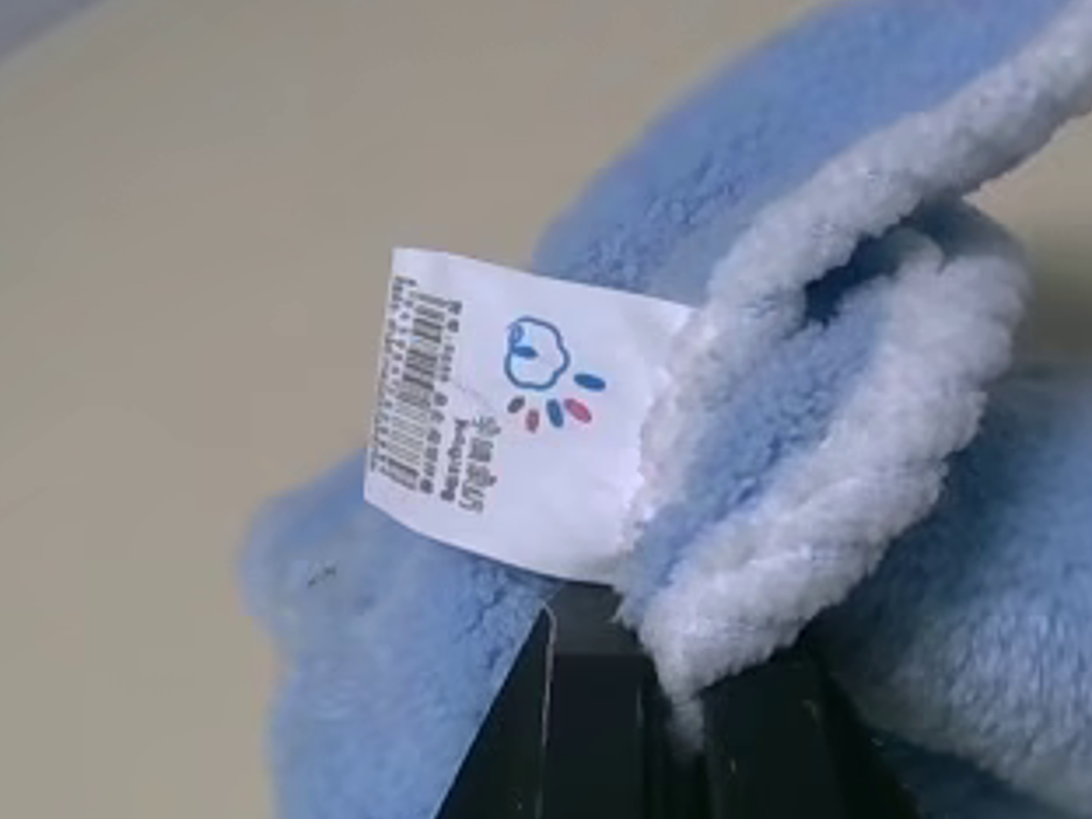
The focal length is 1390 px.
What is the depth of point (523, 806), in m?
0.090
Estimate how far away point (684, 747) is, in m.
0.101
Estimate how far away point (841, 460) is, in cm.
10.5
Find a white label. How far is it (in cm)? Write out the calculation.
Location: (502, 404)
Edges: (485, 557), (544, 276)
Apparent size = sqrt((544 - 485)^2 + (557 - 276)^2) = 287 px
True size: about 2.7 cm
Distance from the camera = focal length * true size / apparent size = 1390 * 2.7 / 287 = 13.1 cm
